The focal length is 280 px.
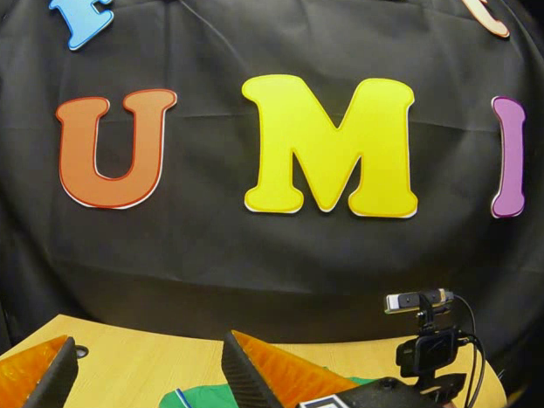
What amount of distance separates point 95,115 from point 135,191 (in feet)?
0.685

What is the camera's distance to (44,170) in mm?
453

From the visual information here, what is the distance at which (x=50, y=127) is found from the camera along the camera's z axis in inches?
17.98

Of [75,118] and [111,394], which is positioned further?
[75,118]

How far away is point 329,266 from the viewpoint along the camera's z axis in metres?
0.530

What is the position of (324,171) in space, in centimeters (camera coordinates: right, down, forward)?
(9.8, -6.4, 50.4)

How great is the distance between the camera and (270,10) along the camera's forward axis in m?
0.464

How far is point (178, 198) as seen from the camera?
19.37 inches

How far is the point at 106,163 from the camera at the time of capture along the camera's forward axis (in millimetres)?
478

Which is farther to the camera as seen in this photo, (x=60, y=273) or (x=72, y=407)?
(x=60, y=273)

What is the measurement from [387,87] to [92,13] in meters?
0.696

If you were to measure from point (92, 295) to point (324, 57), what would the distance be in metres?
0.757

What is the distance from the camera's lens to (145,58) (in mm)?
471

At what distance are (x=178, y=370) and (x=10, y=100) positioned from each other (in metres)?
0.807

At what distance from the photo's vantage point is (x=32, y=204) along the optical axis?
45.1 centimetres

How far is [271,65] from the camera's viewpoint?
18.80 inches

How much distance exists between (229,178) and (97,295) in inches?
16.34

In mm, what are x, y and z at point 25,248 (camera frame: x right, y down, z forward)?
(-570, 126, 464)

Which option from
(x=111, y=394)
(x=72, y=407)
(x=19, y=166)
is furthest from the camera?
(x=19, y=166)

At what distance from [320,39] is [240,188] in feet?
1.249

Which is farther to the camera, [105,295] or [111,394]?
[105,295]

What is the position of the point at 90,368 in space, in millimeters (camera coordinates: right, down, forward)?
(-300, 358, 354)

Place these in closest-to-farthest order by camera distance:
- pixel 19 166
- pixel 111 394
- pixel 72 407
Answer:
pixel 72 407, pixel 111 394, pixel 19 166
